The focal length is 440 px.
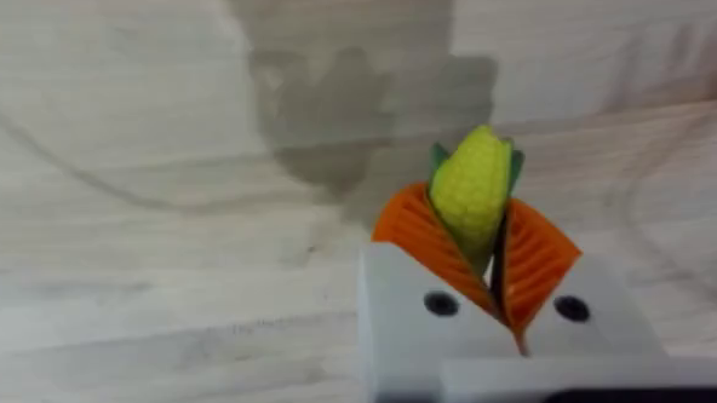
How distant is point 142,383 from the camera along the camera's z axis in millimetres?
311

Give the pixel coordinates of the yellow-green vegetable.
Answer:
[472,184]

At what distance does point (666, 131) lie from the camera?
0.263m

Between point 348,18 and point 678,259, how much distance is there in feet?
0.953

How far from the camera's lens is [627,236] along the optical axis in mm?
299

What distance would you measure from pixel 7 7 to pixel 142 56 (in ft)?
0.166

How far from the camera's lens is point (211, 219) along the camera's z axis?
0.244 metres

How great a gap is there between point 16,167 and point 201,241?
95mm

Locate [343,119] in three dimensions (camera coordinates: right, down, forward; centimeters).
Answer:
(-0.8, -4.2, 22.5)

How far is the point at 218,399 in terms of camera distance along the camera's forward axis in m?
0.329

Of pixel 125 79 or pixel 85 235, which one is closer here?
pixel 125 79

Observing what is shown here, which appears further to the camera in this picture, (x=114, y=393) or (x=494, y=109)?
(x=114, y=393)

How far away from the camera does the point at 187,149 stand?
0.217m

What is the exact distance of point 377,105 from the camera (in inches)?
8.80

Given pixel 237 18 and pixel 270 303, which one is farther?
pixel 270 303

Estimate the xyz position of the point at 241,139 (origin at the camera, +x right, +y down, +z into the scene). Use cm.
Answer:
(-5.9, -3.1, 22.0)

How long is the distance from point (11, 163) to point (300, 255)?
15.4 cm

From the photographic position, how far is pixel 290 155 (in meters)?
0.230
